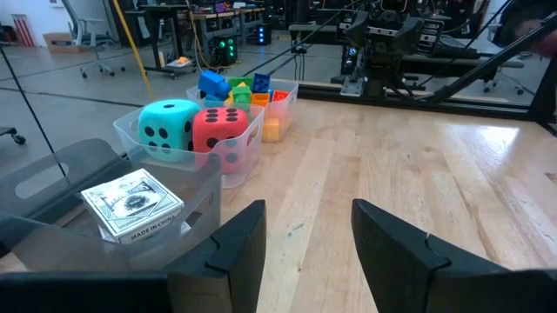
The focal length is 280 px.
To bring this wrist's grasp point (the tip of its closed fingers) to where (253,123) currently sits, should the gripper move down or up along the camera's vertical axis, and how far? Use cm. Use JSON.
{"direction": "up", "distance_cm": 7.1}

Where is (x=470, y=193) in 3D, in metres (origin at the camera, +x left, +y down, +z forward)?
(-0.267, 0.048, 0.393)

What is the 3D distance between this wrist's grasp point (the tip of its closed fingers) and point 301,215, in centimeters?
25.8

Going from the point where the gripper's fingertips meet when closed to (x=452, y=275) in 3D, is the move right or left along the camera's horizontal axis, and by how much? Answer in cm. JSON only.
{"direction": "right", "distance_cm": 2.3}

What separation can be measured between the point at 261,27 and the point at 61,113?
3561mm

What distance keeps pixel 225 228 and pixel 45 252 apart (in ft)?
0.88

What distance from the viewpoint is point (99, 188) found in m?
0.31

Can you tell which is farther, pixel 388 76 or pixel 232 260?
pixel 388 76

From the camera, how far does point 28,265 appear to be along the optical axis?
10.79 inches

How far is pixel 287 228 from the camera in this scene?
343 mm

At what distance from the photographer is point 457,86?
63.2 centimetres

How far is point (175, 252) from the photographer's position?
0.25 metres

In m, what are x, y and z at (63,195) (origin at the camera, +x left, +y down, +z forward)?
(0.255, 0.042, 0.327)

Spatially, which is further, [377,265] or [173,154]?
[173,154]

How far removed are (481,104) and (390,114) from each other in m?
0.23

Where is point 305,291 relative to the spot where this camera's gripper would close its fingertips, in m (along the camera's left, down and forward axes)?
(-0.013, 0.110, 0.164)

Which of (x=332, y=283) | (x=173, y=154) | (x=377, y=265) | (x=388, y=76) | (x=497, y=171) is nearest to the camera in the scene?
(x=377, y=265)

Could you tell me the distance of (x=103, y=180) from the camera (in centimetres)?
36.4

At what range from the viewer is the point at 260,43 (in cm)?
530.0

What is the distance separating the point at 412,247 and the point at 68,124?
3.15 metres

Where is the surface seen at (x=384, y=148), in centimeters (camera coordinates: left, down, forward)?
(-18.8, -2.0, 51.2)

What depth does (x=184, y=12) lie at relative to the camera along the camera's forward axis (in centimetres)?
403.2

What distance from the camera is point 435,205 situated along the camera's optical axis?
14.60 inches

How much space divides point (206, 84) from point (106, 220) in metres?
0.33

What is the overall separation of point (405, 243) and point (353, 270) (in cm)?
24.8

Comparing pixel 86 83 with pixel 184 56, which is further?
pixel 184 56

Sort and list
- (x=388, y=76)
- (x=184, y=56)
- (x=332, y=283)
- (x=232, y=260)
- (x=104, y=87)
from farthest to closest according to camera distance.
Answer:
(x=184, y=56) > (x=104, y=87) > (x=388, y=76) > (x=332, y=283) > (x=232, y=260)
